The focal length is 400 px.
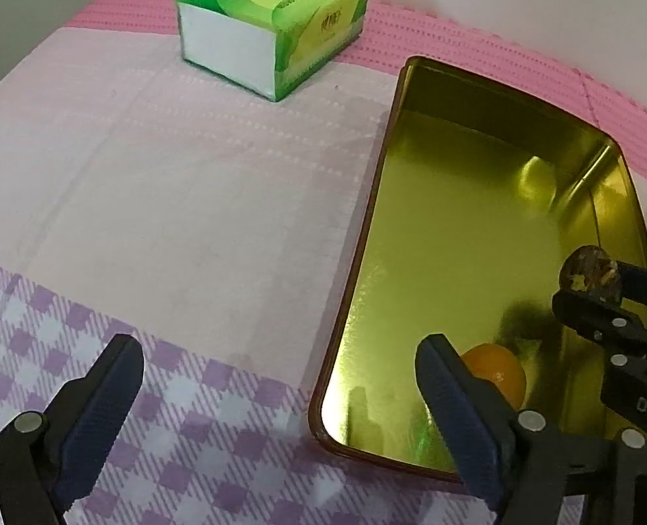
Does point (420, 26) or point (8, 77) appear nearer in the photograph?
point (8, 77)

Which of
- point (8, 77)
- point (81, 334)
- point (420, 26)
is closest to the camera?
point (81, 334)

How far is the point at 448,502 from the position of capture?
16.0cm

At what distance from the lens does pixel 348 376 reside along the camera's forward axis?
0.184 m

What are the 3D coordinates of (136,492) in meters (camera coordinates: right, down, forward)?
(-0.079, 0.105, 0.143)

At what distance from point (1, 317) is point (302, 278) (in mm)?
169

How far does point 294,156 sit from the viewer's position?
244mm

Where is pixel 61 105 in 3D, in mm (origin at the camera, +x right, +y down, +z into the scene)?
(-202, -120, 247)

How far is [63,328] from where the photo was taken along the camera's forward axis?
0.170m

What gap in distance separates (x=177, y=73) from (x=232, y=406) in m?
0.247

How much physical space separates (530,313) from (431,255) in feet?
0.231

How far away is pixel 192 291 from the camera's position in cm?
19.4

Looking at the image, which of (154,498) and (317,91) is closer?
(154,498)

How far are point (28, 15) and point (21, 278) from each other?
0.582 metres

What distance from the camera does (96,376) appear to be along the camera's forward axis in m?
0.082

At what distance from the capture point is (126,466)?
0.485 feet

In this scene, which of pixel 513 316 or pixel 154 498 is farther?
pixel 513 316

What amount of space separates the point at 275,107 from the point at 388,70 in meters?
0.110

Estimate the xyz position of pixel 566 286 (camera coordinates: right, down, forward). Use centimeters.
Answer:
(12.9, 1.5, 18.5)

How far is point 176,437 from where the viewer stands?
15.9 centimetres

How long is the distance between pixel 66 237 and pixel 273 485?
172 millimetres

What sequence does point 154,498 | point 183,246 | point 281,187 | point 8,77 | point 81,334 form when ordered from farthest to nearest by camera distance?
1. point 8,77
2. point 281,187
3. point 183,246
4. point 81,334
5. point 154,498

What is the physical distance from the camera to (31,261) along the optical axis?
0.607ft
